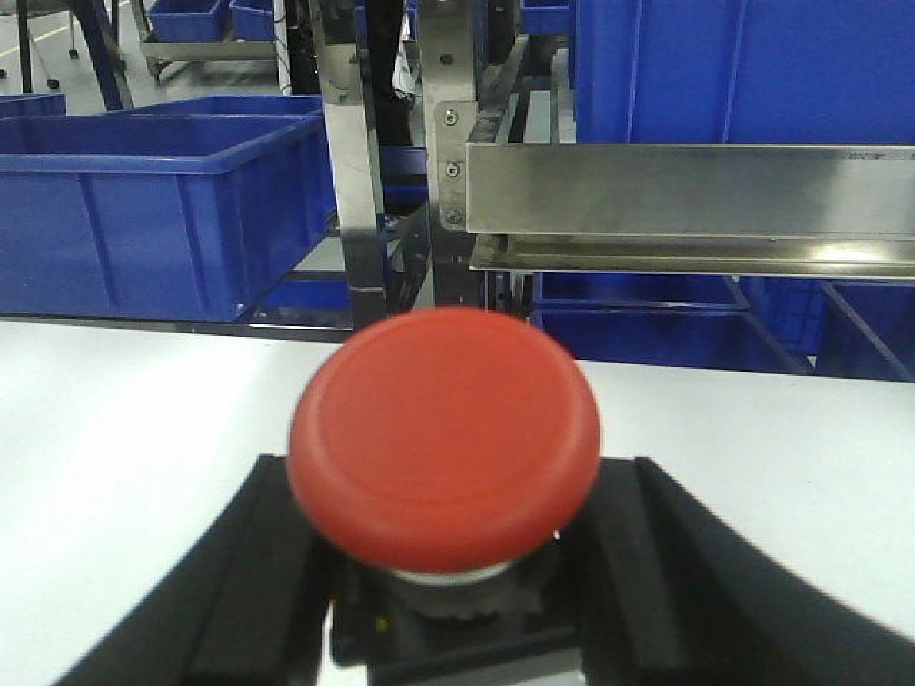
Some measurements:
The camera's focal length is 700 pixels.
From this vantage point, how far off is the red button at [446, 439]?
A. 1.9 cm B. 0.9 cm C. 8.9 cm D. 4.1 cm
C
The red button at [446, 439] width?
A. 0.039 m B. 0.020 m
A
